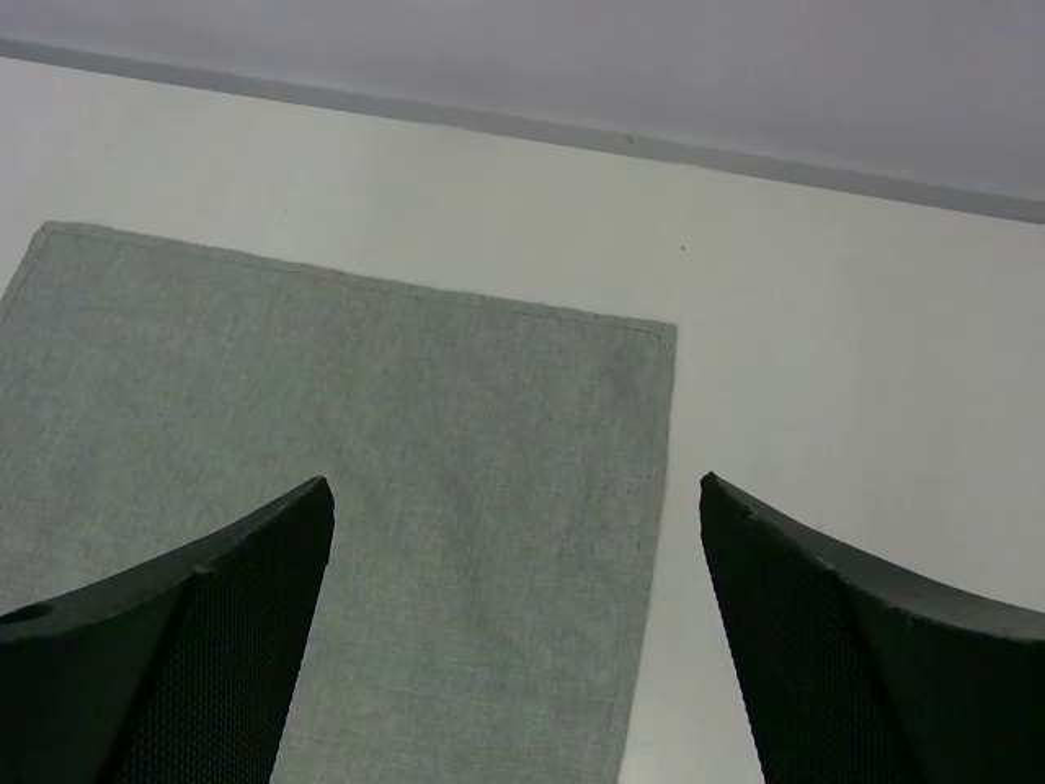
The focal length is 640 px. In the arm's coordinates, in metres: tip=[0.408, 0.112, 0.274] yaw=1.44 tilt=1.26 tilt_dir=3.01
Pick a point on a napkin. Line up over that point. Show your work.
Napkin: at (409, 459)
Where the gripper would land: (520, 591)
Offset right in the picture: about -0.073 m
Offset up in the picture: about 0.084 m
Picture right, in the arm's axes = (cos(yaw), sin(yaw)) = (cos(1.44), sin(1.44)) = (0.130, 0.991)
Picture up, in the arm's axes = (-sin(yaw), cos(yaw)) = (-0.991, 0.130)
Move = offset right * picture right + offset up * picture up = -0.073 * (0.130, 0.991) + 0.084 * (-0.991, 0.130) = (-0.093, -0.061) m
Goal = tip + move = (0.408, 0.112) + (-0.093, -0.061) = (0.315, 0.051) m
Distance to move = sqrt((-0.093)^2 + (-0.061)^2) = 0.111 m
Lined up already (within 0.02 m)? 0.111 >= 0.02, so no
